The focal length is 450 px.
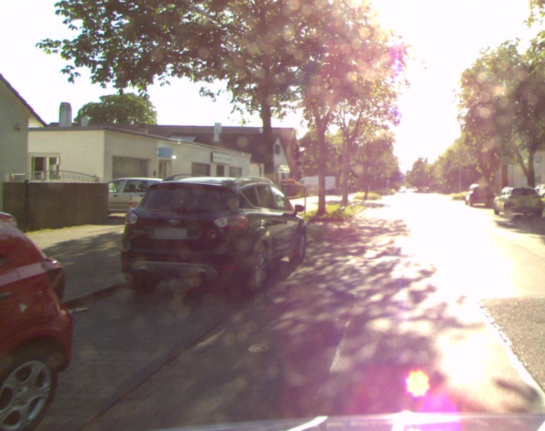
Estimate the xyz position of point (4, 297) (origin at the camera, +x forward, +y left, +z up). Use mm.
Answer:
(3385, 1537, -483)

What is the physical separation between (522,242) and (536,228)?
5.13 meters

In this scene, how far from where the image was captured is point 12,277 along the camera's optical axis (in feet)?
11.4

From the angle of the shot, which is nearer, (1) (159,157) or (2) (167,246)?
(2) (167,246)

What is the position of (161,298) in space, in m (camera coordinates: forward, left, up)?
(7.52, 1.49, -1.21)

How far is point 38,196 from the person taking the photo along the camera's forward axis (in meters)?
13.5

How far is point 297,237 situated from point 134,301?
3.02m

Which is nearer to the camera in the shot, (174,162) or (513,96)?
(513,96)

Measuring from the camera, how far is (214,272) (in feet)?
20.0

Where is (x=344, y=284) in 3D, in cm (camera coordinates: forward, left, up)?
(772, -127, -118)

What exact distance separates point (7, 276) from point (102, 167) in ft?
59.1

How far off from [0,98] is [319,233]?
33.0 ft

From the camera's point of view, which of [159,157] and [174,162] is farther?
[174,162]

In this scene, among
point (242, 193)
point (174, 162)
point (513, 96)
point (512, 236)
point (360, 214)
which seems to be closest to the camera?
point (242, 193)

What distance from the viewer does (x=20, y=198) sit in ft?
44.1

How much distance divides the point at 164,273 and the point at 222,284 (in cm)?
128

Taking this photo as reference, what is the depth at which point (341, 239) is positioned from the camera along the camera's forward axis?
547 inches

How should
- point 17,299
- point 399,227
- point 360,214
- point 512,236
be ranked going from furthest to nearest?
point 360,214, point 399,227, point 512,236, point 17,299

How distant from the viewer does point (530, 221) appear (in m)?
18.7

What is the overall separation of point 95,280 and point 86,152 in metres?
15.4

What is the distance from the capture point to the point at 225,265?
6.10 meters

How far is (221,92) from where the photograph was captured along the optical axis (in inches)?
636

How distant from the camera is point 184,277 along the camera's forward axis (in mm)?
6213
